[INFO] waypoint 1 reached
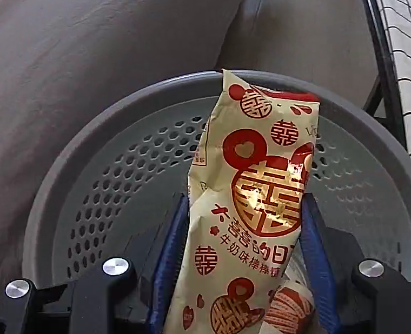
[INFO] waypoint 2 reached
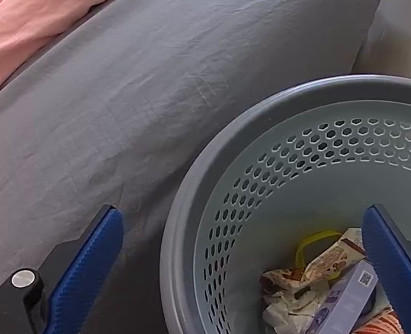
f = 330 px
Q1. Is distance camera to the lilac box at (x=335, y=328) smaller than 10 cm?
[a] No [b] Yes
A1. [a] No

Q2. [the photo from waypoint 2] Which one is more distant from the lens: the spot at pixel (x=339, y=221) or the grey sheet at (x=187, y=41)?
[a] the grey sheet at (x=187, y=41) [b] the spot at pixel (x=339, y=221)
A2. [b] the spot at pixel (x=339, y=221)

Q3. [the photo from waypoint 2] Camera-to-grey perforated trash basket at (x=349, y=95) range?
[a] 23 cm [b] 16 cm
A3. [a] 23 cm

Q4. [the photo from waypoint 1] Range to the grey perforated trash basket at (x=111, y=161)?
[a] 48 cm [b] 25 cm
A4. [b] 25 cm

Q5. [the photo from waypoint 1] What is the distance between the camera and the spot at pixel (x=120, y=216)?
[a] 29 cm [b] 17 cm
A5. [a] 29 cm

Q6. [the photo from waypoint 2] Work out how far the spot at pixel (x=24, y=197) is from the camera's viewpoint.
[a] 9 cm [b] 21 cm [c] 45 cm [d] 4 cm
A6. [b] 21 cm

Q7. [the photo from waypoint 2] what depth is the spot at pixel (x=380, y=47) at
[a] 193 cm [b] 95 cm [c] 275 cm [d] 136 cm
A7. [b] 95 cm

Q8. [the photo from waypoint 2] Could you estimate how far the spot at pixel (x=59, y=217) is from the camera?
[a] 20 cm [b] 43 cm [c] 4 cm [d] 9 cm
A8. [a] 20 cm

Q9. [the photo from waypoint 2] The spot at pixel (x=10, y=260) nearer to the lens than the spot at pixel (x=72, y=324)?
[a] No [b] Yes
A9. [a] No

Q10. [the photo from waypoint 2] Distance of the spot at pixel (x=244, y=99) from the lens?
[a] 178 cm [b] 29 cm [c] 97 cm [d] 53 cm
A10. [b] 29 cm

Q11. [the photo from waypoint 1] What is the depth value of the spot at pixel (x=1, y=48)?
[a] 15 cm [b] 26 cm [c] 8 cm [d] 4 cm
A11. [b] 26 cm

